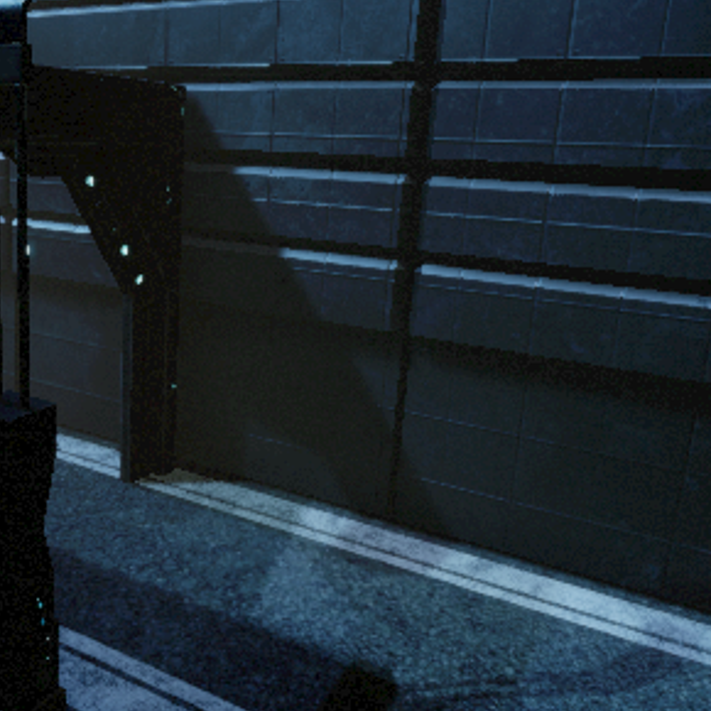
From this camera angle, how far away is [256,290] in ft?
30.5

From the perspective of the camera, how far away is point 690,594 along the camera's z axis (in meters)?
8.53

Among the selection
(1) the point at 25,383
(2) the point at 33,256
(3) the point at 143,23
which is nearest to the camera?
(1) the point at 25,383

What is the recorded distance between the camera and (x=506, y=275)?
8.32m

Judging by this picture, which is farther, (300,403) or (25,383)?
(300,403)

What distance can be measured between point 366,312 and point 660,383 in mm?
2915

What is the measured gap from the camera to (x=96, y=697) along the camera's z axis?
604 centimetres

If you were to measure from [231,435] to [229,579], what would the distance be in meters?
2.54

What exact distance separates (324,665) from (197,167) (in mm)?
5726

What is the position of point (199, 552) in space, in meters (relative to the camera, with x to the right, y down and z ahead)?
(-1.73, 2.11, 8.35)

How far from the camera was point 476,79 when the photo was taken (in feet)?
26.7

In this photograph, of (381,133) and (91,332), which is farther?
(91,332)

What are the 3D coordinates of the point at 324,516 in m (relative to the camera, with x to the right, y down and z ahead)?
(-0.45, 1.90, 9.56)

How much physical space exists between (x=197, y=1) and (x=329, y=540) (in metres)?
6.41

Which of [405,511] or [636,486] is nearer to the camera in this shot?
[636,486]

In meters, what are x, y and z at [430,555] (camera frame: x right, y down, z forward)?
(0.71, 2.16, 8.97)

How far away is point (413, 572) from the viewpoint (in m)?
8.57

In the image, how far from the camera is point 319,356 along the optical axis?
943 cm

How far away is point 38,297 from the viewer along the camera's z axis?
35.7ft

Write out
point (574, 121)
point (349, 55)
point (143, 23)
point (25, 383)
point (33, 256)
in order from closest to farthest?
point (25, 383), point (574, 121), point (349, 55), point (143, 23), point (33, 256)

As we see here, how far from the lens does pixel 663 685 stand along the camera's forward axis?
289 inches

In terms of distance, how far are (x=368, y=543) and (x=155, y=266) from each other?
4.05 metres

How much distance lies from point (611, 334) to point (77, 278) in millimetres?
6637
